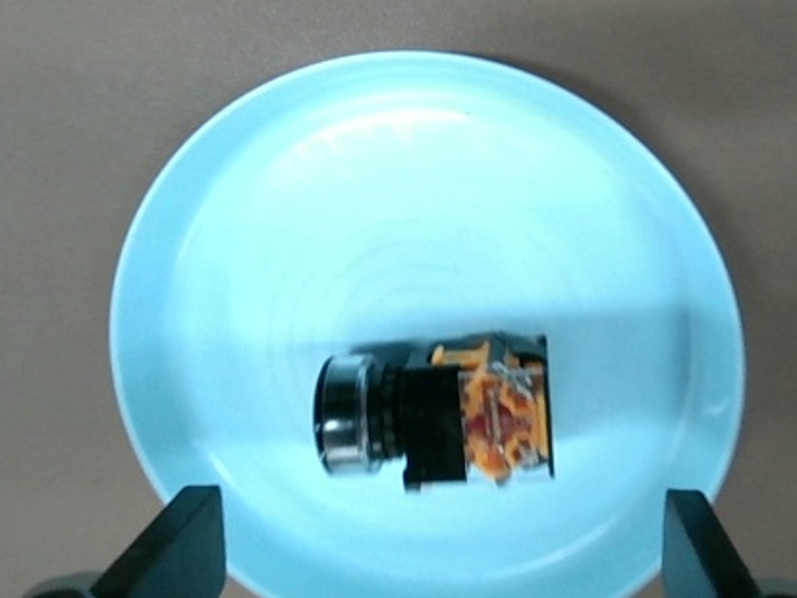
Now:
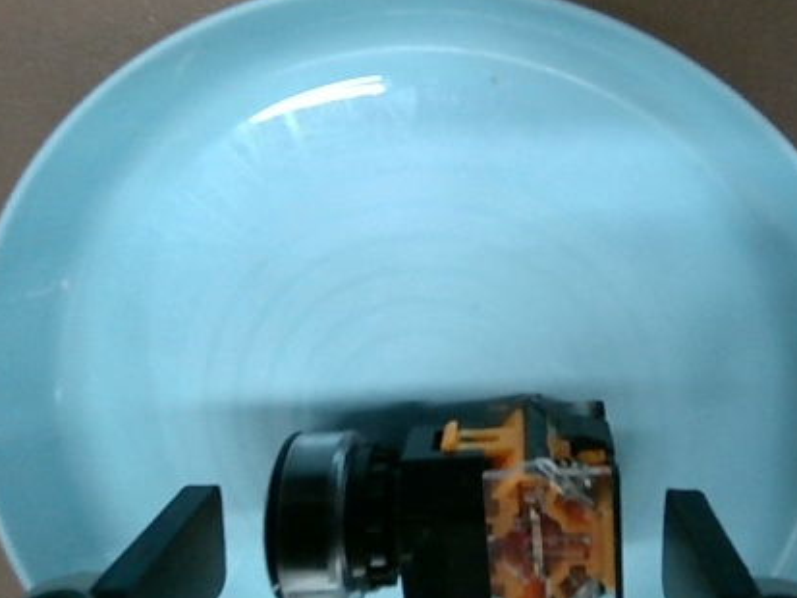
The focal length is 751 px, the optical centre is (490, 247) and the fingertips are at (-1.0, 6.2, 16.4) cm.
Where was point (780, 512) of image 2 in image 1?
[667, 406]
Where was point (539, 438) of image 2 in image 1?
[498, 356]
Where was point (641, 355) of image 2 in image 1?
[569, 300]
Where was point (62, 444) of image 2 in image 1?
[170, 369]
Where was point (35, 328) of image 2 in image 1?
[155, 290]
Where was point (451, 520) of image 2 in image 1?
[437, 407]
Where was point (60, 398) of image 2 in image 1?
[171, 336]
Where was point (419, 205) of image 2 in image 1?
[417, 199]
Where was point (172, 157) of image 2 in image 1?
[250, 167]
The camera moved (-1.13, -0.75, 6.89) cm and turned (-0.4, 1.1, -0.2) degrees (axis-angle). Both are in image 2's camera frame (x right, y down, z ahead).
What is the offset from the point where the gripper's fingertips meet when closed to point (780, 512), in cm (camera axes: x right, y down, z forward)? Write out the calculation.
In image 1: (667, 406)
Lens distortion: small
Corrected for the turn = (667, 406) rotated by (0.4, -1.1, 0.2) degrees = (651, 400)
Disparity in x = 651 − 780 = -129 px
Pixels from centre = 651 − 490 = 161 px
Depth = (focal length × move right − pixels from centre × move ahead) / disparity = (751 × (-1.13) − 161 × 6.89) / (-129) = (-848.63 − 1109.29) / (-129) = -1957.92 / (-129) = 15.2 cm
Right of the camera = (x − centre x) × depth / focal length = (780 − 490) × 15.2 / 751 = 5.9 cm
Down from the camera = (y − centre y) × depth / focal length = (512 − 247) × 15.2 / 751 = 5.4 cm
Offset = (right, down, depth) − fingertips = (5.9, 5.4, 15.2) − (-1.0, 6.2, 16.4) = (6.9, -0.8, -1.2) cm
Is that point where the fingertips would close? no
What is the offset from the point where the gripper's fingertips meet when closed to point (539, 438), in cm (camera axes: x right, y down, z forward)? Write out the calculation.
In image 1: (498, 356)
Lens distortion: small
Corrected for the turn = (498, 356) rotated by (0.4, -1.1, 0.2) degrees = (483, 351)
Disparity in y = 351 − 438 = -87 px
Pixels from centre = 351 − 247 = 104 px
Depth = (focal length × move down − pixels from centre × move ahead) / disparity = (751 × (-0.75) − 104 × 6.89) / (-87) = (-563.25 − 716.56) / (-87) = -1279.81 / (-87) = 14.7 cm
Right of the camera = (x − centre x) × depth / focal length = (539 − 490) × 14.7 / 751 = 1.0 cm
Down from the camera = (y − centre y) × depth / focal length = (438 − 247) × 14.7 / 751 = 3.7 cm
Offset = (right, down, depth) − fingertips = (1.0, 3.7, 14.7) − (-1.0, 6.2, 16.4) = (2.0, -2.5, -1.7) cm
Is that point where the fingertips would close? no
